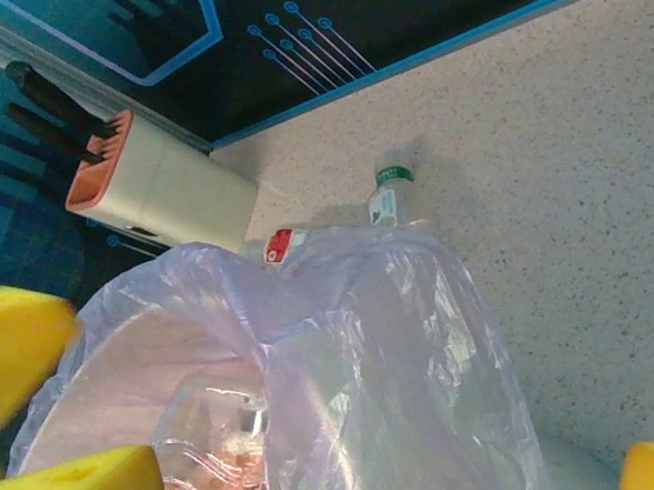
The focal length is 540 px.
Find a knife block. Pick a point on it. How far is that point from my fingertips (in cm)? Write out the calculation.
Where the fingertips would meet: at (389, 472), depth ≈ 9.3 cm
Knife block: at (156, 189), depth ≈ 67.6 cm
Forward = object depth - fingertip depth = 67.6 - 9.3 = 58.3 cm
Right of the fingertips ≈ -28.4 cm
Down from the fingertips ≈ -13.8 cm
Distance = √(forward² + right² + down²) = √(58.3² + (-28.4)² + (-13.8)²) = 66.3 cm
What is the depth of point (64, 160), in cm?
83.3
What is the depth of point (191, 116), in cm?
90.9
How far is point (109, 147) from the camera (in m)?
0.67
